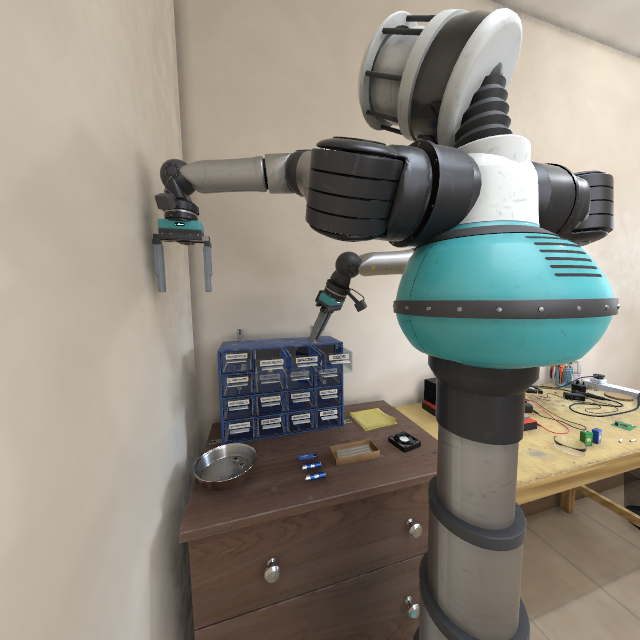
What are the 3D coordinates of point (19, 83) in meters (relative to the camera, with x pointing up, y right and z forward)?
(0.222, -0.283, 0.234)

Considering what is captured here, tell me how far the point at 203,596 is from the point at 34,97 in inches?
33.03

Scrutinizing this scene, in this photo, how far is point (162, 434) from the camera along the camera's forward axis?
55.9 cm

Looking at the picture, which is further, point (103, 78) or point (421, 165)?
point (103, 78)

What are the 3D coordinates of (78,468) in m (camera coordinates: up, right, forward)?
(-0.174, -0.283, 0.292)

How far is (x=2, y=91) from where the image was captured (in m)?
0.217

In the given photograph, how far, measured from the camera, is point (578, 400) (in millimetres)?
1150

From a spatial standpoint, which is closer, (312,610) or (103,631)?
(103,631)

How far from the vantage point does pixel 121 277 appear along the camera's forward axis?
1.335 ft

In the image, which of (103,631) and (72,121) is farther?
(103,631)

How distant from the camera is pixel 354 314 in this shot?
3.426 feet

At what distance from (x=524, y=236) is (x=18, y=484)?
0.525 metres

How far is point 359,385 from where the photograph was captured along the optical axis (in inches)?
42.37

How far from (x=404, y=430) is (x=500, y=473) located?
1.870 ft

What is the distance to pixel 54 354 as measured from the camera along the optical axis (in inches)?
10.37

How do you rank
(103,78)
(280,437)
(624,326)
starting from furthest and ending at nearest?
(624,326) > (280,437) > (103,78)

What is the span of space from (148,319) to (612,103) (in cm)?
241.9

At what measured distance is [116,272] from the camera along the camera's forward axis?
39.2 centimetres

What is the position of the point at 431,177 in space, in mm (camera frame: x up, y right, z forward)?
(151, 118, 264)

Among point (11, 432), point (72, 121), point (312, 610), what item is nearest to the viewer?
point (11, 432)

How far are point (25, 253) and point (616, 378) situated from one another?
2.530 meters

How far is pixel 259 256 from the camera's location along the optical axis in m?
0.924

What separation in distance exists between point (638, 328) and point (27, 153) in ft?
8.707
